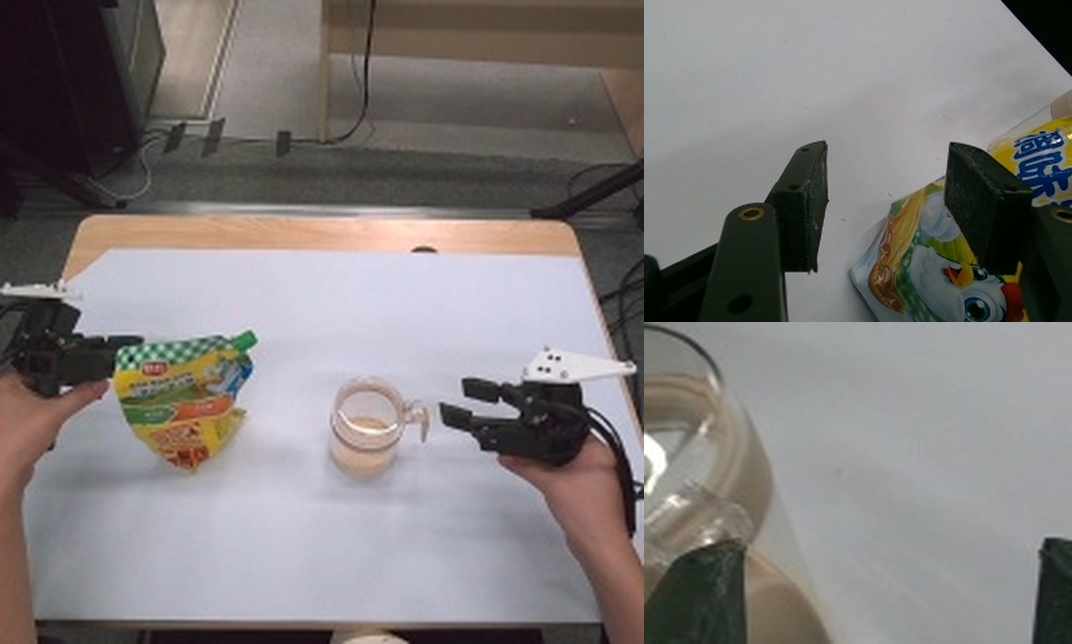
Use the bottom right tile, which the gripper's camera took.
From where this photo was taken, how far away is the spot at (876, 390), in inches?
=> 12 in.
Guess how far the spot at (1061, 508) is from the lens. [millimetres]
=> 238 mm.
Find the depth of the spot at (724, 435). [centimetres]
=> 15 cm.
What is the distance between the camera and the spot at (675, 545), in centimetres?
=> 13 cm.
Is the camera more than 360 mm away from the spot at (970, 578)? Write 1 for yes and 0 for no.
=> 0
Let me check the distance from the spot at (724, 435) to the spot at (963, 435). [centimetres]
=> 15 cm.
